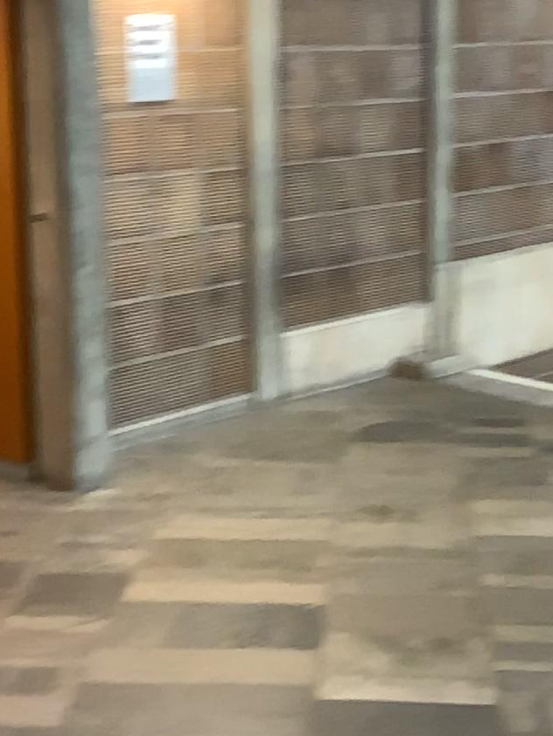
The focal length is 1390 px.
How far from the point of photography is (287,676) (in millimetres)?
3632

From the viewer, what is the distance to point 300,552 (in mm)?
4445

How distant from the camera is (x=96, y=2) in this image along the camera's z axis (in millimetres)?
4842

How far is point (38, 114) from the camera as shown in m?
4.87

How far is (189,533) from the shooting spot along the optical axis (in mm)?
4628

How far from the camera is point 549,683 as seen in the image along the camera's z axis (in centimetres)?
357

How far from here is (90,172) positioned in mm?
4911
